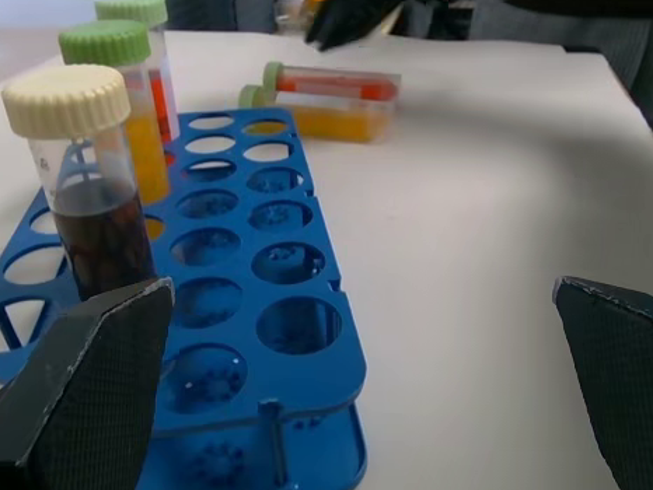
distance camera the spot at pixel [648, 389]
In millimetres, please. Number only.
74
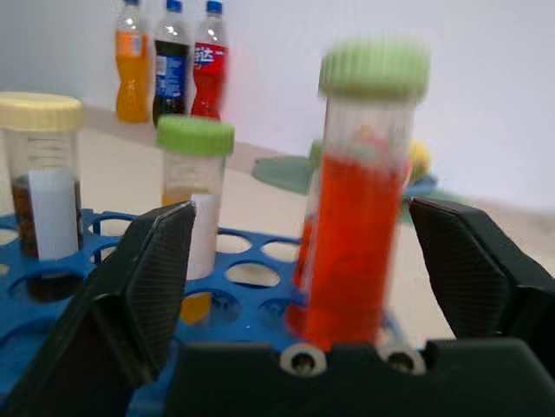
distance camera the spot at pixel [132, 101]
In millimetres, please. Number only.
767
